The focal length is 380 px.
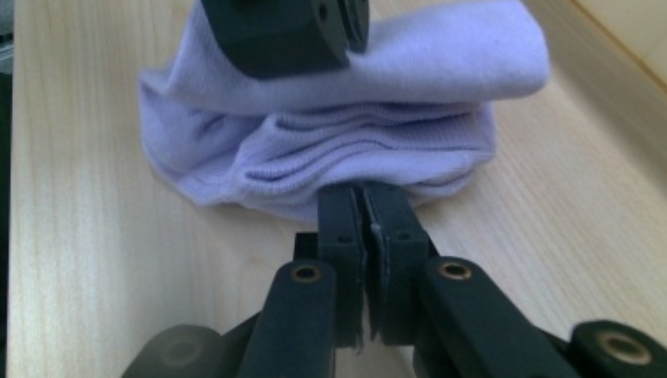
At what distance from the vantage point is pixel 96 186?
126 mm

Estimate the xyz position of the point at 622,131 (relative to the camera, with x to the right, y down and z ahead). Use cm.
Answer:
(9.4, -1.9, 12.7)

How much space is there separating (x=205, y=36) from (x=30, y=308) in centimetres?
9.8

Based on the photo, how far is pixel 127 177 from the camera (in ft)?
0.416

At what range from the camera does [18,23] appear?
0.163 meters

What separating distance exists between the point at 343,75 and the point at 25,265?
0.114 metres

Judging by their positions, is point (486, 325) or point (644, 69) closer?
point (486, 325)

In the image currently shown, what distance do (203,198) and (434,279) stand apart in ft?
0.250

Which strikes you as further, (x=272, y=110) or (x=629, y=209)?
(x=629, y=209)

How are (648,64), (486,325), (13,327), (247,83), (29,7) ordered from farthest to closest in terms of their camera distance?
(29,7), (648,64), (13,327), (247,83), (486,325)

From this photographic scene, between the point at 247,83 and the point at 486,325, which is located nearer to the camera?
the point at 486,325

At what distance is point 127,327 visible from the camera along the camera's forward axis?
0.346ft

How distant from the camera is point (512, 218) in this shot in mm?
115

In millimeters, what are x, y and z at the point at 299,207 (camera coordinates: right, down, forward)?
(-9, 5, 102)

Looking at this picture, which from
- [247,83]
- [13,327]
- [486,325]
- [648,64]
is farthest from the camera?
[648,64]

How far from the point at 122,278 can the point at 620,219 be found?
5.81 inches

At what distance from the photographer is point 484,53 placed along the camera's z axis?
8.4 cm

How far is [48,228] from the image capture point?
120 millimetres

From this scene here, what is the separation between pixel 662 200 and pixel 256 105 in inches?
4.75

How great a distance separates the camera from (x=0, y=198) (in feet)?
0.749

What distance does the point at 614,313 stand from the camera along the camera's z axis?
0.335ft

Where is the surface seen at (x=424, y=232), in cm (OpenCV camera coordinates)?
(1.7, 0.8, 7.5)

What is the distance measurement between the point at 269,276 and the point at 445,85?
0.227ft
